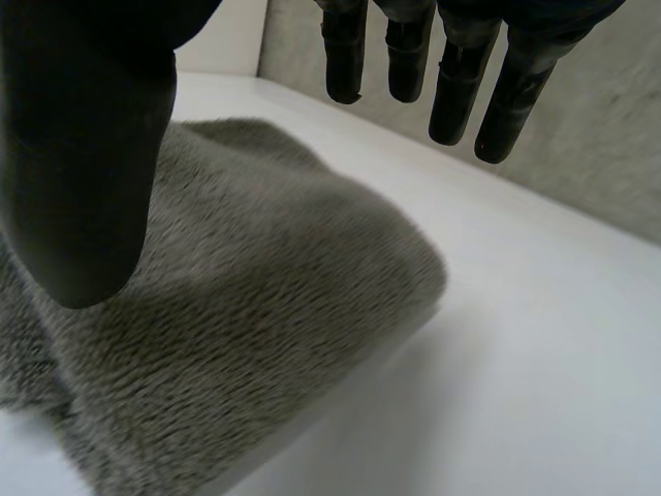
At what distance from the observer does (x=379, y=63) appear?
2.396ft

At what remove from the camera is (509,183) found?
63.0cm

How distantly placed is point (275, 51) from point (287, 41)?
41 millimetres

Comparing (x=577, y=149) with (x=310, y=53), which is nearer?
(x=577, y=149)

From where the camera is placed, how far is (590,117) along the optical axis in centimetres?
55.1

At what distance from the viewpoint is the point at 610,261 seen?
466mm

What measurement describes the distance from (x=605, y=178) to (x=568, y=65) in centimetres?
16.3

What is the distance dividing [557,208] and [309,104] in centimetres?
47.2

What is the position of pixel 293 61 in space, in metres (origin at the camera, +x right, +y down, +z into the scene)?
(-0.069, -0.385, 0.853)

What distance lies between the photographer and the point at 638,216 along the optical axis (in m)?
0.542

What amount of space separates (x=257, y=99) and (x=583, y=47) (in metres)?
0.503

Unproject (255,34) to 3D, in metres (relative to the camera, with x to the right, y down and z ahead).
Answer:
(-0.151, -0.444, 0.855)

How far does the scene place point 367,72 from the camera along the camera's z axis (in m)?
0.749

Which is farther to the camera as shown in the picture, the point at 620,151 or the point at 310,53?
the point at 310,53

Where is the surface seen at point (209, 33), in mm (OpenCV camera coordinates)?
(-228, -408, 782)

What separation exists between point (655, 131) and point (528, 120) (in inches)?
6.03

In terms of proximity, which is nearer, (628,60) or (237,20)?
(628,60)

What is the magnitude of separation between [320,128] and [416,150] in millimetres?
163

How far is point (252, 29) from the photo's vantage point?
2.768ft

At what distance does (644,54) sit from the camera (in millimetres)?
500

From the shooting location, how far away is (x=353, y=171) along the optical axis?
1.721 feet
